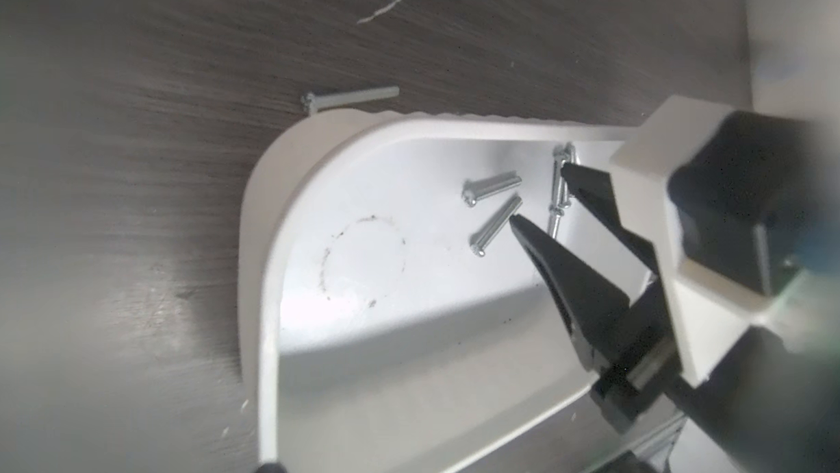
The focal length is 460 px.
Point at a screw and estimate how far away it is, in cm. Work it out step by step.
Location: (480, 238)
Opposite edges: (473, 251), (515, 195)
Span in pixels = √((515 - 473)² + (251 - 195)²) = 70 px
Physical span ≈ 4.1 cm
Depth = focal length × physical span / span in pixels = 460 × 4.1 / 70 = 26.9 cm
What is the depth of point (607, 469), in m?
0.588
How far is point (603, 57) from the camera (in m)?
0.284
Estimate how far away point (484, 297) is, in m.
0.294
